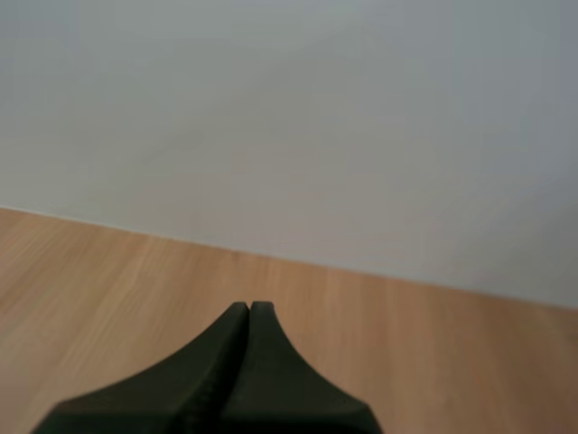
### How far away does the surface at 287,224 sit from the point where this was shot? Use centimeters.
About 46.8 centimeters.

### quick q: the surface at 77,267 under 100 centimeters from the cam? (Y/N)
Y.

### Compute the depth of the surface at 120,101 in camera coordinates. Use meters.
About 0.389 meters.

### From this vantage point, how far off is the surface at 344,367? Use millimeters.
About 389 millimeters.

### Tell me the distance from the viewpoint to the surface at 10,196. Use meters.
About 0.515 meters.

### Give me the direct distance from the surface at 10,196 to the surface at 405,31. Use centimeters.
About 57.5 centimeters.

